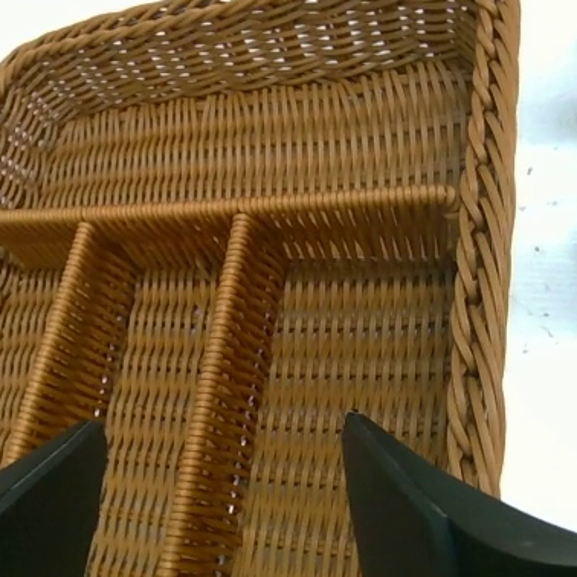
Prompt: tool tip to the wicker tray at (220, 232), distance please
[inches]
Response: About 5.7 inches.

